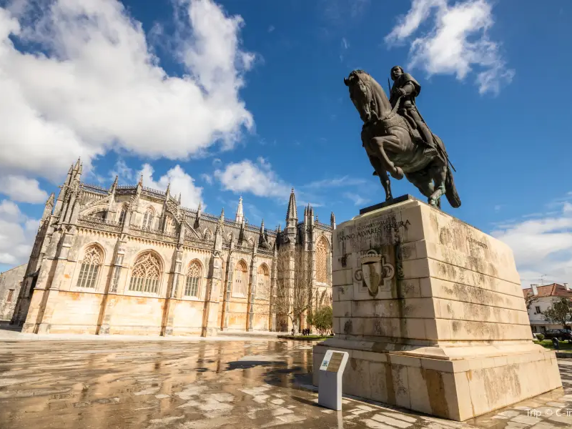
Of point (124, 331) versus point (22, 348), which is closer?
point (22, 348)

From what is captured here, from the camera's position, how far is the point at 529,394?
5.85 meters

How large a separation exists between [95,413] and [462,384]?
5511mm

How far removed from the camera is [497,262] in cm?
734

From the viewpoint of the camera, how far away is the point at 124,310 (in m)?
27.2

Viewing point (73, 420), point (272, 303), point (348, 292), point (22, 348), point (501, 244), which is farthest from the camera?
point (272, 303)

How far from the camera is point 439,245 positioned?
222 inches

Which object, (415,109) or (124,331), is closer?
(415,109)

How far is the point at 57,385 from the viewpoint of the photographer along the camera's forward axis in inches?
237

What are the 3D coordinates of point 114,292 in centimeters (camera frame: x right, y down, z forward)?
(-1581, 722, 2649)

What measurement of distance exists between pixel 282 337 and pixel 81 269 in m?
21.4

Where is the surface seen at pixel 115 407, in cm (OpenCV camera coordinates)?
(-270, 307, 456)

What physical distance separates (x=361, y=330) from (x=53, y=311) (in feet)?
91.4

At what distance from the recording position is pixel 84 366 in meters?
8.72

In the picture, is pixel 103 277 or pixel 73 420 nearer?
pixel 73 420

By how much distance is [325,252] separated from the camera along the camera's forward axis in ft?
169

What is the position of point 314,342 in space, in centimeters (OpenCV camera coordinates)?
(261, 1171, 2639)

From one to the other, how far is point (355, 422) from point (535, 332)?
226ft

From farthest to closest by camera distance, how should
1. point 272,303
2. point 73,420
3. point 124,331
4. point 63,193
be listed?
point 272,303, point 63,193, point 124,331, point 73,420

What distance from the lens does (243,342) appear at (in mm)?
21975

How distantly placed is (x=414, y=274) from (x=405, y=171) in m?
3.43

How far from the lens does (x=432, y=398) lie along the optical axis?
175 inches

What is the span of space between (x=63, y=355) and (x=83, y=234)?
1891 cm
